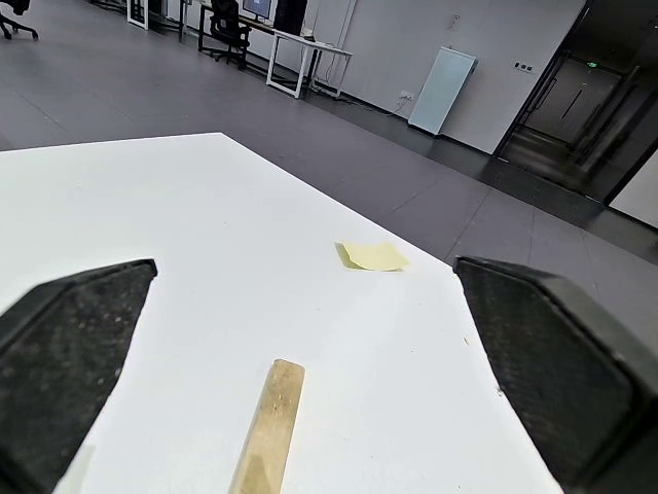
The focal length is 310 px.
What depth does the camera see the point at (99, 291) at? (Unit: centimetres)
7.3 cm, roughly.
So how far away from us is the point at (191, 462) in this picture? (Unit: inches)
6.7 in or so.
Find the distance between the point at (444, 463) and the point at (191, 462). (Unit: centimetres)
Close to 16.3 cm.
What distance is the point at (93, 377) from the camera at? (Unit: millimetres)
The camera is 70 mm from the point at (93, 377).
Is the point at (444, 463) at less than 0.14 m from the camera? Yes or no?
No.
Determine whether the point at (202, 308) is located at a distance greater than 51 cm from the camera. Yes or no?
No.
